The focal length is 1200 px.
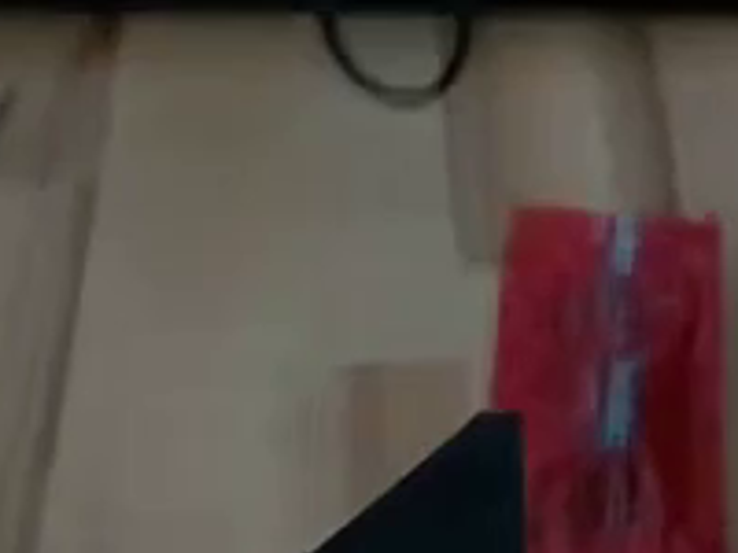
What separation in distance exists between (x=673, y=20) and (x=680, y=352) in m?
0.13

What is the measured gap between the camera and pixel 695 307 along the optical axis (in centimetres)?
29.9

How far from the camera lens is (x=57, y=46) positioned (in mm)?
365

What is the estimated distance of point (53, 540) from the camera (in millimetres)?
264

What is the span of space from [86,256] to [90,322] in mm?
22

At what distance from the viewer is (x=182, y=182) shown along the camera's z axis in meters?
0.33

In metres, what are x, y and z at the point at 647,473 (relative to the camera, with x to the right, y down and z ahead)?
(0.064, 0.045, 0.269)

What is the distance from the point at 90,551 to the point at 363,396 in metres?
0.07

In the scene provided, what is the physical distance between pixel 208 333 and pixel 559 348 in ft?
0.28

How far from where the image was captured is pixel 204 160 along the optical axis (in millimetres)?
335

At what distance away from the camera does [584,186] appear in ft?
1.08

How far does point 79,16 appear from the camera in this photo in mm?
374

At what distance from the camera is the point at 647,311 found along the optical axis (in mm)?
299

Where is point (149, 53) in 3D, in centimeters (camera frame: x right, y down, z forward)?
(-6.3, -6.6, 36.3)

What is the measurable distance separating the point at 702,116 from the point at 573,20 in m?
0.06

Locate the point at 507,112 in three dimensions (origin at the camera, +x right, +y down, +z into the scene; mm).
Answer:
(41, -48, 347)

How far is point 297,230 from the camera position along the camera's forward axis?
31.9cm

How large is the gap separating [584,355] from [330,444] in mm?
65
